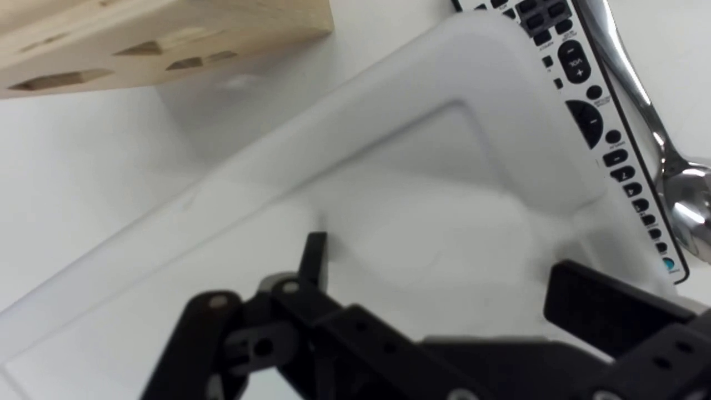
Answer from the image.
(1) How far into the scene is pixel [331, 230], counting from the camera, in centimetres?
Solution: Pixel [331, 230] sits about 15.8 centimetres away.
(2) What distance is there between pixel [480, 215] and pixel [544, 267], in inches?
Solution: My estimate is 1.2 inches.
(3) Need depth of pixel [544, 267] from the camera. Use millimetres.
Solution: It's 148 millimetres away.
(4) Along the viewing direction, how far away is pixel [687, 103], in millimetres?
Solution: Pixel [687, 103] sits about 215 millimetres away.
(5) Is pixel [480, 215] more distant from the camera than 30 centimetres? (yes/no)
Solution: no
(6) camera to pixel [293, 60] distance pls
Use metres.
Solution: Pixel [293, 60] sits about 0.259 metres away.
